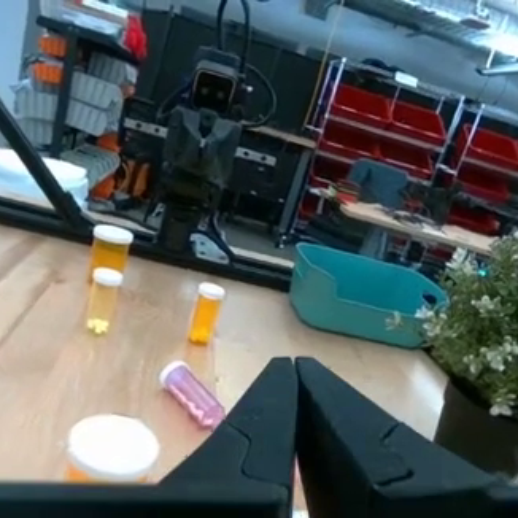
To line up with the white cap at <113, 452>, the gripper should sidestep left.
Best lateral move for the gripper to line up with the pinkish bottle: left.
